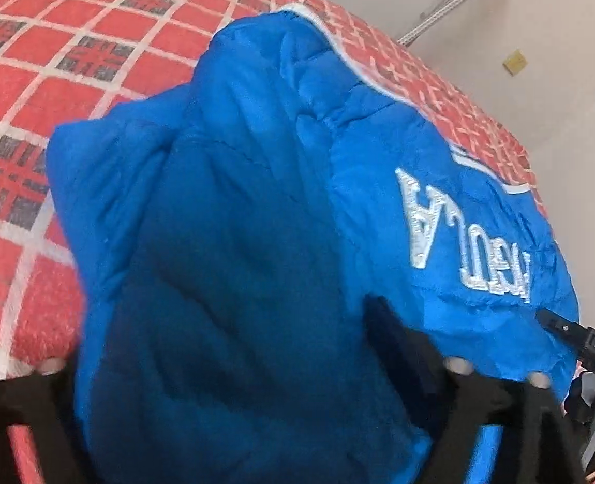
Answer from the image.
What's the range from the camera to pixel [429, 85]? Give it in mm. 449 millimetres.
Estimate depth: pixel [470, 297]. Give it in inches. 6.2 inches.
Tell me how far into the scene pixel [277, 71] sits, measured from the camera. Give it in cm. 13.0 centimetres.
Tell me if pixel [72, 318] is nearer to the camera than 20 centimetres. Yes.
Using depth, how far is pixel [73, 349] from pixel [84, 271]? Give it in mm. 31 millimetres.
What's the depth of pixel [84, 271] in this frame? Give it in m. 0.088 metres.
